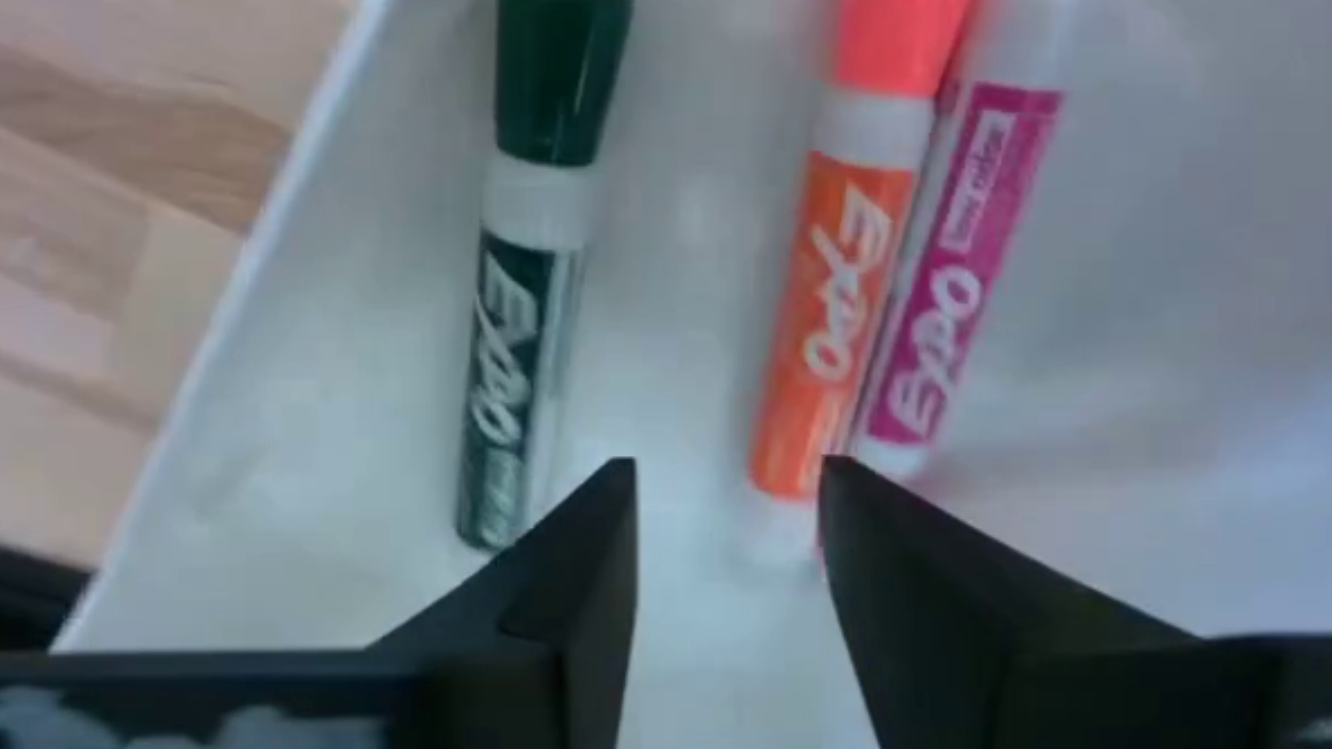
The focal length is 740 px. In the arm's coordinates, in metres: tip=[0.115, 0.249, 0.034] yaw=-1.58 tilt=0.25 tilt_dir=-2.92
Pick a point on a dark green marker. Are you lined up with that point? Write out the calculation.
Dark green marker: pixel (532, 241)
Going straight down, the gripper lands at: (713, 341)
Error right in the picture ~ -0.031 m
Error up in the picture ~ 0.028 m
Picture right, in the arm's axes = (cos(yaw), sin(yaw)) = (cos(-1.58), sin(-1.58)) = (-0.009, -1.000)
Picture up, in the arm's axes = (-sin(yaw), cos(yaw)) = (1.000, -0.009)
Move = error right * picture right + error up * picture up = -0.031 * (-0.009, -1.000) + 0.028 * (1.000, -0.009) = (0.028, 0.031) m
New position = tip + move = (0.115, 0.249) + (0.028, 0.031) = (0.143, 0.280) m
Length of the move = sqrt(0.028**2 + 0.031**2) = 0.042 m
Lined up (within 0.02 m)? 0.042 >= 0.02, so no
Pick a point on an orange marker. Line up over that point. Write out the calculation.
Orange marker: pixel (858, 241)
Going straight down, the gripper lands at: (713, 341)
Error right in the picture ~ 0.022 m
Error up in the picture ~ 0.027 m
Picture right, in the arm's axes = (cos(yaw), sin(yaw)) = (cos(-1.58), sin(-1.58)) = (-0.009, -1.000)
Picture up, in the arm's axes = (-sin(yaw), cos(yaw)) = (1.000, -0.009)
Move = error right * picture right + error up * picture up = 0.022 * (-0.009, -1.000) + 0.027 * (1.000, -0.009) = (0.027, -0.022) m
New position = tip + move = (0.115, 0.249) + (0.027, -0.022) = (0.142, 0.227) m
Length of the move = sqrt(0.027**2 + (-0.022)**2) = 0.035 m
Lined up before the move (within 0.02 m)? 0.035 >= 0.02, so no
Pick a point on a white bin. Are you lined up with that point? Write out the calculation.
White bin: pixel (295, 289)
Going straight down, the gripper lands at: (713, 341)
Error right in the picture ~ -0.077 m
Error up in the picture ~ 0.013 m
Picture right, in the arm's axes = (cos(yaw), sin(yaw)) = (cos(-1.58), sin(-1.58)) = (-0.009, -1.000)
Picture up, in the arm's axes = (-sin(yaw), cos(yaw)) = (1.000, -0.009)
Move = error right * picture right + error up * picture up = -0.077 * (-0.009, -1.000) + 0.013 * (1.000, -0.009) = (0.014, 0.077) m
New position = tip + move = (0.115, 0.249) + (0.014, 0.077) = (0.129, 0.326) m
Length of the move = sqrt(0.014**2 + 0.077**2) = 0.078 m
Lined up (within 0.02 m)? 0.078 >= 0.02, so no
